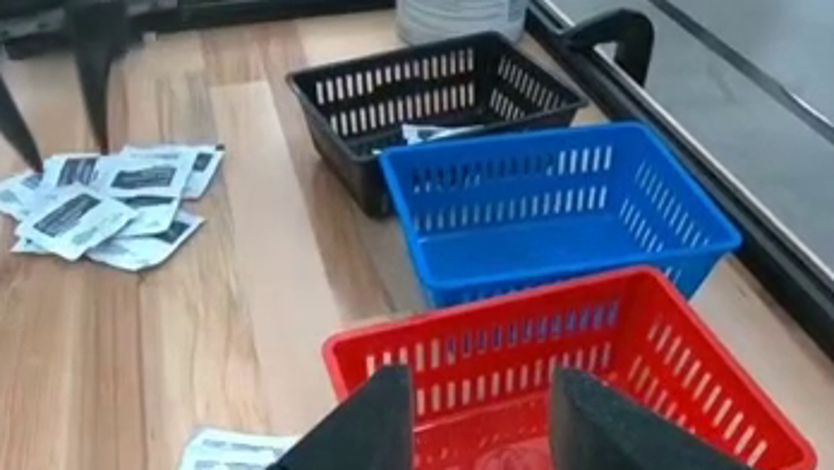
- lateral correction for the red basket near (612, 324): right
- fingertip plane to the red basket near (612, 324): 222 millimetres
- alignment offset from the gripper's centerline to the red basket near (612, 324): right by 81 millimetres, down by 94 millimetres
